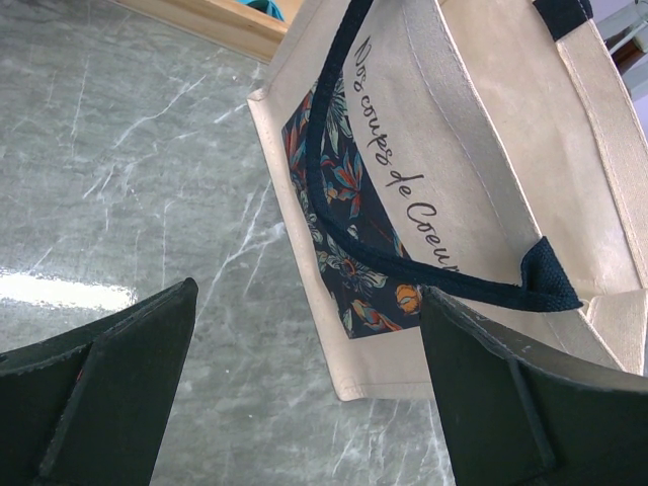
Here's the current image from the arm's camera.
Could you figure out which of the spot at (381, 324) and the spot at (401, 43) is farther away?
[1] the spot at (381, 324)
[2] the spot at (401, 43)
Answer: [1]
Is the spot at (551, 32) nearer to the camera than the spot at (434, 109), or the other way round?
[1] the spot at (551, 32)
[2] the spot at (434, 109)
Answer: [2]
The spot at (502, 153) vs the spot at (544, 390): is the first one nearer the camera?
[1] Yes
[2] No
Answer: [2]
